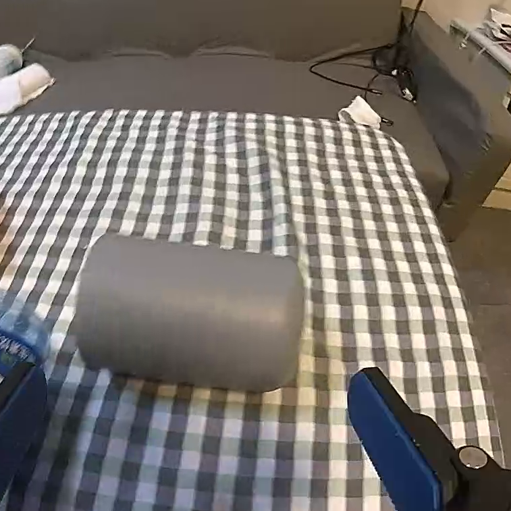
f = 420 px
Question: What's the overall length of the smooth grey cylindrical cup (inches)? Return JSON.
Answer: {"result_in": 3.9}

Question: Edge to edge, how wide is the smooth grey cylindrical cup (inches)? Return JSON.
Answer: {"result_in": 2.6}

